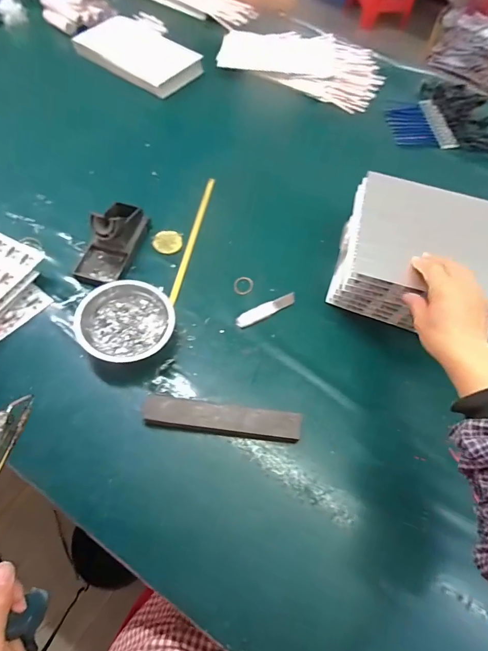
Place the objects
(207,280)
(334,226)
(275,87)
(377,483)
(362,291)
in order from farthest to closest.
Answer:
1. (275,87)
2. (334,226)
3. (207,280)
4. (362,291)
5. (377,483)

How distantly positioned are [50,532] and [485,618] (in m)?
1.06

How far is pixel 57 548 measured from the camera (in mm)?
956

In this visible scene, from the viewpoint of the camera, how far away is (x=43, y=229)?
24.07 inches

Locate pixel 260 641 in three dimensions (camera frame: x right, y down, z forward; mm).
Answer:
(18, 330, 341)

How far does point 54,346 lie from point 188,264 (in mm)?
241

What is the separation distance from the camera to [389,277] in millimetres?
532

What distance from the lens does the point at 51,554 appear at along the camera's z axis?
94.2 cm

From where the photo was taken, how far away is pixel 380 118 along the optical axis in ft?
2.78

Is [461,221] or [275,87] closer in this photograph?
[461,221]

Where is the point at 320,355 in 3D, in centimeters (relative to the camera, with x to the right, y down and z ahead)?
(11.2, 4.7, 52.8)

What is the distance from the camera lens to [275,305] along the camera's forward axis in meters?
0.57

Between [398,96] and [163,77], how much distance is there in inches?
20.88

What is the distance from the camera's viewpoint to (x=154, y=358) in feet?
1.61

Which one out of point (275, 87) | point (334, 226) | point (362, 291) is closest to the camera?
point (362, 291)

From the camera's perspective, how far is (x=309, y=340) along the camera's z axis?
0.54m

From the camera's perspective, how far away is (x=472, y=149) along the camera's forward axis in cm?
81.9

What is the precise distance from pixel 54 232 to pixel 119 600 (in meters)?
0.96

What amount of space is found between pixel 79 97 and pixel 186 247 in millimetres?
444

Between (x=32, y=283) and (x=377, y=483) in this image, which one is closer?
(x=377, y=483)

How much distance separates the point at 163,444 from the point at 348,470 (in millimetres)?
239

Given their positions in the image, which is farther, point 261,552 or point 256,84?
point 256,84

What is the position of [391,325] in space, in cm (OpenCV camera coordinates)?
(22.7, 0.4, 56.7)
